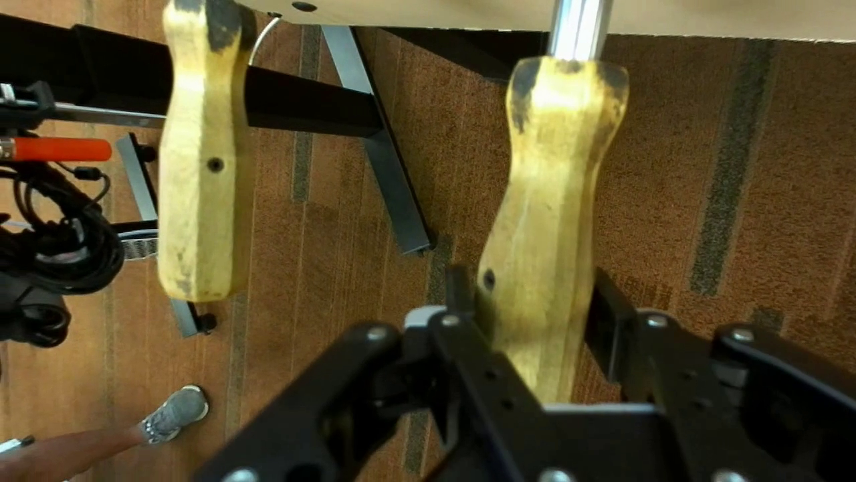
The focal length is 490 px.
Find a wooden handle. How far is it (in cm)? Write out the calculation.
Position in the image: (566, 101)
Opposite edges: (496, 218), (592, 236)
Apparent size = √((592 - 496)² + (236 - 218)²) = 98 px
Physical size ≈ 2.7 cm
Distance from the camera = focal length × physical size / apparent size = 490 × 2.7 / 98 = 13.5 cm
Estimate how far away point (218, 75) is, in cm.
19.4
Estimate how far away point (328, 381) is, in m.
0.10
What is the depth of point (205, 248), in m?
0.20
